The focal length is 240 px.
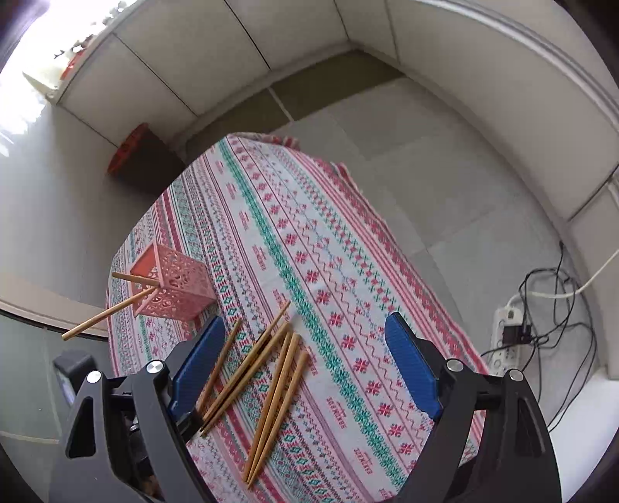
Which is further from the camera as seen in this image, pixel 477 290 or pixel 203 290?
pixel 477 290

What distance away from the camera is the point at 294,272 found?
0.289 m

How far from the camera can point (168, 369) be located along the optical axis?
70 millimetres

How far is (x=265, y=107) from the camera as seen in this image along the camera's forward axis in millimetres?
875

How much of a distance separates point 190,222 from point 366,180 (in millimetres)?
443

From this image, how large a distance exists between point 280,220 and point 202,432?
1.124ft

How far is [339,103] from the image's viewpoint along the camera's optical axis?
0.729 meters

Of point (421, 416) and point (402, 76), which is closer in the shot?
point (421, 416)

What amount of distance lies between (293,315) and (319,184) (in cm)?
17.7

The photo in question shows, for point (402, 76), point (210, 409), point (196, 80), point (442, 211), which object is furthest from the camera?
point (196, 80)

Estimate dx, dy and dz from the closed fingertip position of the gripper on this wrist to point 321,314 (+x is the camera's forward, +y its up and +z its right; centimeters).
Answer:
(13.3, -2.9, 1.7)

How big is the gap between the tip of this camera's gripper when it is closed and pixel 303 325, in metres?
0.143

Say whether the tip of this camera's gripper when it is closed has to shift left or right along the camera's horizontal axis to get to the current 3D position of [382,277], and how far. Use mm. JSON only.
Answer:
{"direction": "right", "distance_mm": 82}

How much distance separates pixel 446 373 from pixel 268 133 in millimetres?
909

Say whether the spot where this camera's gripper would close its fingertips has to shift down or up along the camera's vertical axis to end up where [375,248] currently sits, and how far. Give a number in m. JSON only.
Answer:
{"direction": "up", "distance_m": 0.045}

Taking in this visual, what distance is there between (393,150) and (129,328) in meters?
0.794

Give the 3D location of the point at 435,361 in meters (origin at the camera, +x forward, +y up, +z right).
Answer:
(0.073, -0.039, 0.048)

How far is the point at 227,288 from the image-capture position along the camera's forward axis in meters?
0.318

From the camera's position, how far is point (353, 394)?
220 mm

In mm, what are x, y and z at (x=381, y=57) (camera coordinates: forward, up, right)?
(714, 846, 324)

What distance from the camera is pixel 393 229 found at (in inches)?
20.93

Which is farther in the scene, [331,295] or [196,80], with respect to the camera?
[196,80]

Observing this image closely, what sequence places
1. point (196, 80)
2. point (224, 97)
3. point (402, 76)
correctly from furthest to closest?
point (224, 97)
point (196, 80)
point (402, 76)

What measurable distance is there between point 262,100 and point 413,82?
26.01 inches

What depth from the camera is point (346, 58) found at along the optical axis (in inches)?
32.59

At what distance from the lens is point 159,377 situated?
0.210ft

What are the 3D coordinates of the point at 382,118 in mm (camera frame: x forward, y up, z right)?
(644, 441, 246)
